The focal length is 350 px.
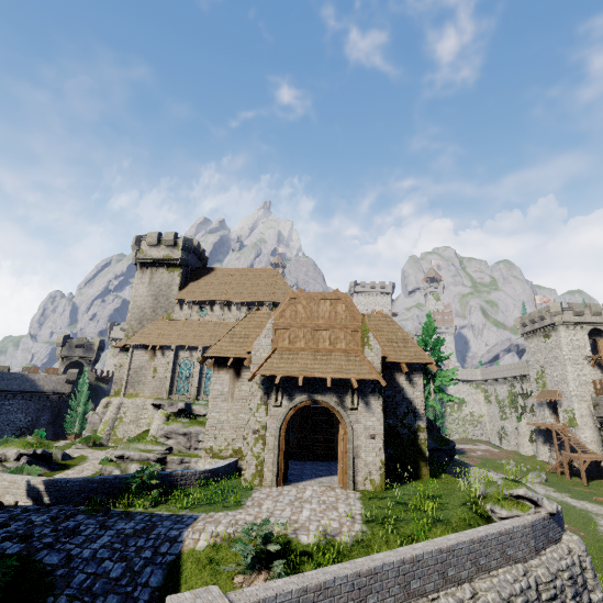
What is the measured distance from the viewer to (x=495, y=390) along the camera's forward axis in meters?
76.2

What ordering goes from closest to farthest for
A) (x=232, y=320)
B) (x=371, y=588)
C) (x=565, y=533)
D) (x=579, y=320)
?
(x=371, y=588) < (x=565, y=533) < (x=232, y=320) < (x=579, y=320)

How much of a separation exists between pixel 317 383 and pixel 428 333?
1709 centimetres

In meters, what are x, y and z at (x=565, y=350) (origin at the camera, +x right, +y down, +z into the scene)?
(37.94, 7.18, 50.12)

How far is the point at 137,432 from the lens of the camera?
36.2 meters

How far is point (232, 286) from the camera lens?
1780 inches

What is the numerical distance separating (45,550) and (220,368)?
11478 millimetres

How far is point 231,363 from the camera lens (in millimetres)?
20027

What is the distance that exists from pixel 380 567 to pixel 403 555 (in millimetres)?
926

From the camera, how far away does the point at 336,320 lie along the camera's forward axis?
17943mm

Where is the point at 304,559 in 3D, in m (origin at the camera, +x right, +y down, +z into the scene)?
(0.10, 7.06, 9.90)

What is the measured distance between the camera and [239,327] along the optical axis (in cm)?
2186

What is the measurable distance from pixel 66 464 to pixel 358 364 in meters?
23.7

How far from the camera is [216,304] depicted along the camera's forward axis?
43467 millimetres

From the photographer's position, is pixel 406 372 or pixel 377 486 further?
pixel 406 372

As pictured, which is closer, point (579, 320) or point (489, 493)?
point (489, 493)

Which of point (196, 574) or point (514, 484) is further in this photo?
point (514, 484)

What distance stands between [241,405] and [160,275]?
30.5 meters

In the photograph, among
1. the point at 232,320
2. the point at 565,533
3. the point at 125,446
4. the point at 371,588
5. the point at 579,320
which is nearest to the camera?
the point at 371,588

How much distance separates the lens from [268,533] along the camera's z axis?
31.0 ft

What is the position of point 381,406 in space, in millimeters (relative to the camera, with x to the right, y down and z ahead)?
(3770, 4961, 16627)

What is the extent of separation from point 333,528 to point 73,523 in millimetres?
7877

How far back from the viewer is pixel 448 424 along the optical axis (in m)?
80.3
